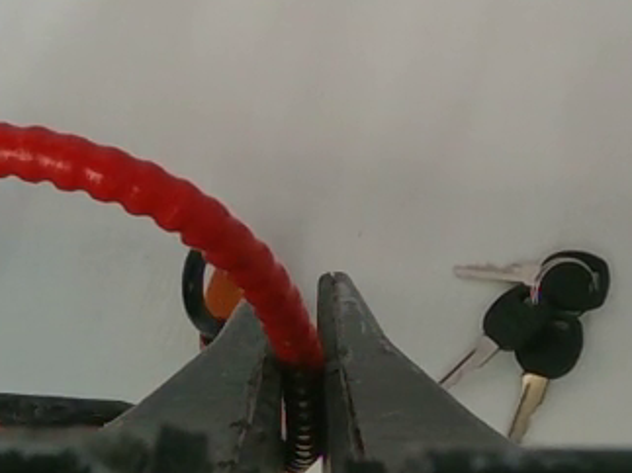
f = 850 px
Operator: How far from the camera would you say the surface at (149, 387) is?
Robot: 33.1 centimeters
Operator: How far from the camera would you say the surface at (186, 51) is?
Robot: 40.3 centimeters
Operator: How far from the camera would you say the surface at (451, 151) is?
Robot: 33.9 centimeters
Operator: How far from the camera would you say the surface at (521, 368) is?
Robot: 29.0 centimeters
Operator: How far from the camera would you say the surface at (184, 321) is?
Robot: 33.9 centimeters
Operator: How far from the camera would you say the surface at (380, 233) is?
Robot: 33.1 centimeters
